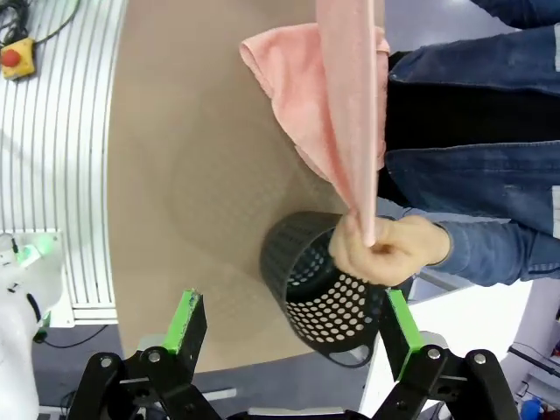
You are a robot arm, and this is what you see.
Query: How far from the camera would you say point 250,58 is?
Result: Point 250,58 has a depth from the camera of 57.1 centimetres.
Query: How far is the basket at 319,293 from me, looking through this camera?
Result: Seen from the camera, the basket at 319,293 lies at a depth of 69.5 centimetres.
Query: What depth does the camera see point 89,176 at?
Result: From the viewpoint of this photo, point 89,176 is 61.5 centimetres away.
